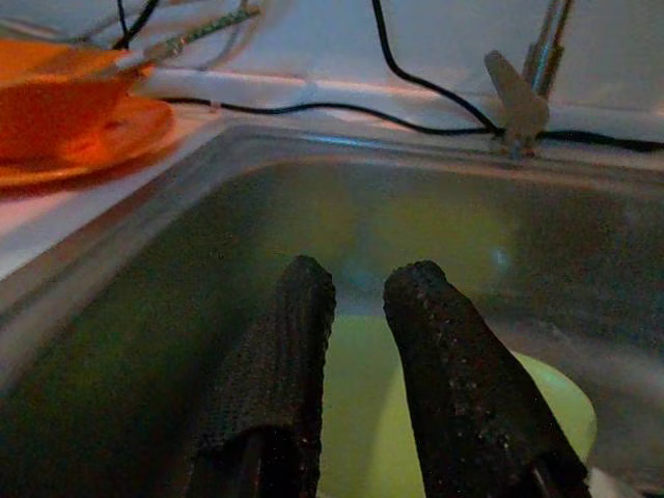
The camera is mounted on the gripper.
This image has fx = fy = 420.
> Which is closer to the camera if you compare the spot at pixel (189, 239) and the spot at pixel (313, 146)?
spot at pixel (189, 239)
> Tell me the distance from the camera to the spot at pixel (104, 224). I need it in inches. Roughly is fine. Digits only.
8
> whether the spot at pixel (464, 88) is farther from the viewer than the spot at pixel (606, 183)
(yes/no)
Yes.
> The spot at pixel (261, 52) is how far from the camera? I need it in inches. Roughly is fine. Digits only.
15
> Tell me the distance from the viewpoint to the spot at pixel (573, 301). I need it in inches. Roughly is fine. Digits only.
14
